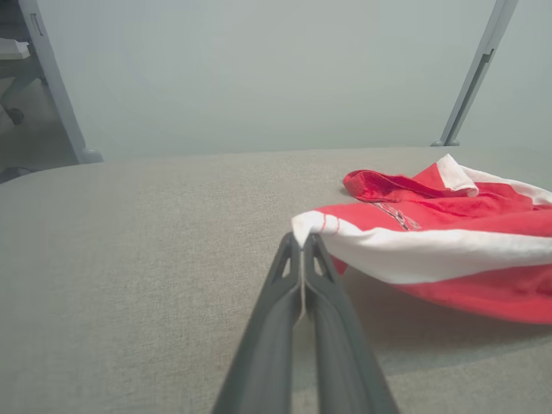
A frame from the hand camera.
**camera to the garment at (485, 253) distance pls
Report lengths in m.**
About 0.135 metres.

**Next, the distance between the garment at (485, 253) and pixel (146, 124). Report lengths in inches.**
27.2 inches

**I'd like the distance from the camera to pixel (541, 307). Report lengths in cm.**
17.1 centimetres.

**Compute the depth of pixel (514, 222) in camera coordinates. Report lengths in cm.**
Roughly 15.0 centimetres from the viewpoint.

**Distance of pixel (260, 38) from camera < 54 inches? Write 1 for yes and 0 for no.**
1

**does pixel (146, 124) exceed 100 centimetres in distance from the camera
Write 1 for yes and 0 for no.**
0

